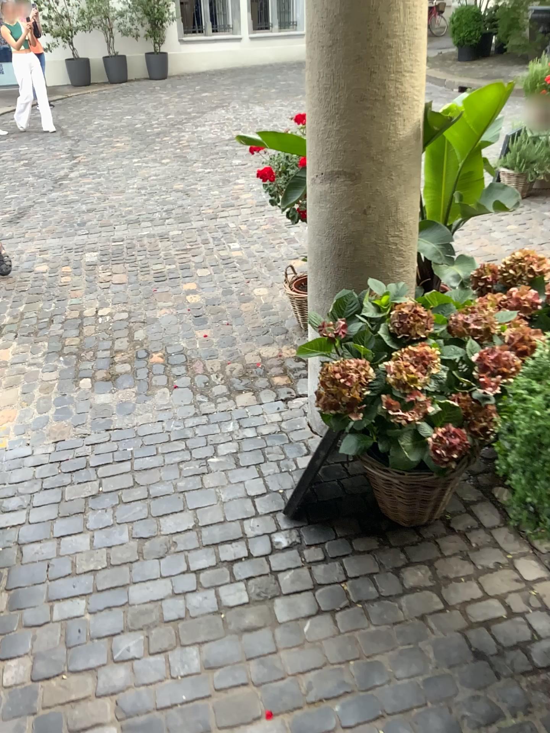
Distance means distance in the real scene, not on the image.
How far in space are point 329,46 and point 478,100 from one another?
0.55 meters

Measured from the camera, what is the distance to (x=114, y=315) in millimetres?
3617

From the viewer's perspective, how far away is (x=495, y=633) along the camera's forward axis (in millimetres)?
1625

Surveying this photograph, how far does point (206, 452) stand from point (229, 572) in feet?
2.07

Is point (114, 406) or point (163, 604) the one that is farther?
point (114, 406)

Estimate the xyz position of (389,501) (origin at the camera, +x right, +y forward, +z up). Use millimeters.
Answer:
(368, 1934, -453)

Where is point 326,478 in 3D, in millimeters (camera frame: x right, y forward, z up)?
(189, 2184, -430)

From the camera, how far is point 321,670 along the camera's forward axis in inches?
61.5

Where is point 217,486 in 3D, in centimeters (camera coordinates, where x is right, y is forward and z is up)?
(-20, 221, -47)

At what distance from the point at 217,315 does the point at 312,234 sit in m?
1.52

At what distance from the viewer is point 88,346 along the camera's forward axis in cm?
329

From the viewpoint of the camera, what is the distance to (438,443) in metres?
1.54

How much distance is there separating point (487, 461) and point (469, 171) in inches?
49.0

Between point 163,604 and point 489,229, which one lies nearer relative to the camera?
point 163,604

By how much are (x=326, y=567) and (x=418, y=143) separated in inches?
53.7

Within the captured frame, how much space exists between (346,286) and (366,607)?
1.01m

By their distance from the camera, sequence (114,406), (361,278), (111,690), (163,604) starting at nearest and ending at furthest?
(111,690), (163,604), (361,278), (114,406)

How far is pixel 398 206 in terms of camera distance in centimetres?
199

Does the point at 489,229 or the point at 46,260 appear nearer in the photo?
the point at 489,229

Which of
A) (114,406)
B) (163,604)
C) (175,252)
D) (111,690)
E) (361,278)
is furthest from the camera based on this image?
(175,252)

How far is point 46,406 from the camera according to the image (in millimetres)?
2795

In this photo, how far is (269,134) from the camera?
2391 millimetres

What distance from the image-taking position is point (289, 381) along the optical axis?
9.44ft
